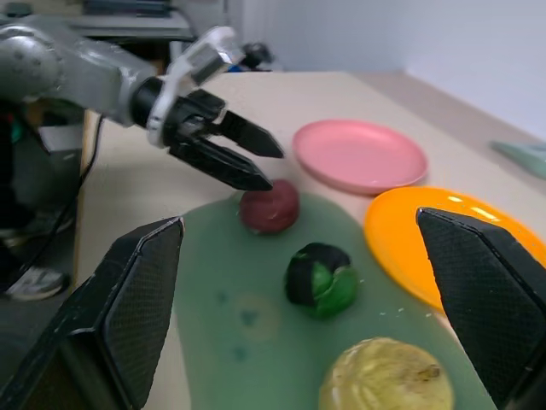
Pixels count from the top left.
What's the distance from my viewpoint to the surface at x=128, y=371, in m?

Around 0.063m.

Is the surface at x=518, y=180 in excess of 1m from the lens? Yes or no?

No.

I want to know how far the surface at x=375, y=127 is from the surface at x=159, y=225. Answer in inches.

Around 20.2in.

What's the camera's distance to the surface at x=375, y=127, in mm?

Around 541mm.

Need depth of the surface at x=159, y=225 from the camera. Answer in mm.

Around 85mm.

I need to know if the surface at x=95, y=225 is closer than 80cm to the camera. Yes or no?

Yes.

